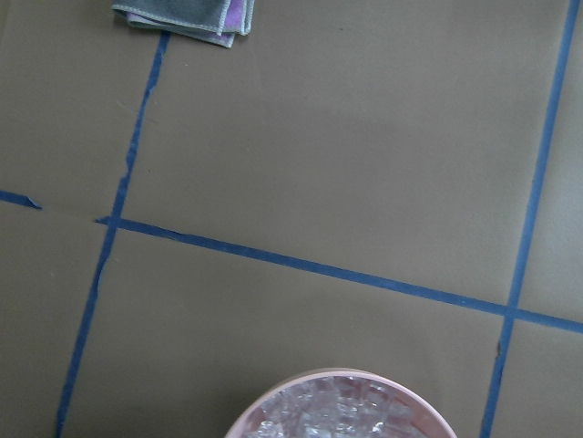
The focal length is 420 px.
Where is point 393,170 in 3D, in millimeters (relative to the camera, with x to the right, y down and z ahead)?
(102, -48, 424)

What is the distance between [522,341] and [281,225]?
0.860 ft

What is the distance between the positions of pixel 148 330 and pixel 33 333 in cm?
11.4

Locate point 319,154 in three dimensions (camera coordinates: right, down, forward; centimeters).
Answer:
(2.7, -6.3, 42.5)

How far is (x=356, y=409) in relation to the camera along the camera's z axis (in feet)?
1.185

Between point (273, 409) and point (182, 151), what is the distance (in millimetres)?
257

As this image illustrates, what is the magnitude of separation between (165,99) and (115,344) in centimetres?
24.9

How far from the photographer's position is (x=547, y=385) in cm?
41.0

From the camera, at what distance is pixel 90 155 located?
42.5 cm

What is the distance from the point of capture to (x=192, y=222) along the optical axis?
1.382ft

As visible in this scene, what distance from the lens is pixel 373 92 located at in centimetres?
42.9

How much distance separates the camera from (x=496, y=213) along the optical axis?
1.380ft

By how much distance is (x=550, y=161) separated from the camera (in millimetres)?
424

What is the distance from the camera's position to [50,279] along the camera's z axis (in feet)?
1.370

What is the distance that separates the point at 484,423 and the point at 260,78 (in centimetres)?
40.7

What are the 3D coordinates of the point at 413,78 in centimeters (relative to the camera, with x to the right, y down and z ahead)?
(12.3, -14.2, 42.9)

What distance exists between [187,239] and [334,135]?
0.595 feet

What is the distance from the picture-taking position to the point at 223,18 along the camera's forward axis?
421 mm
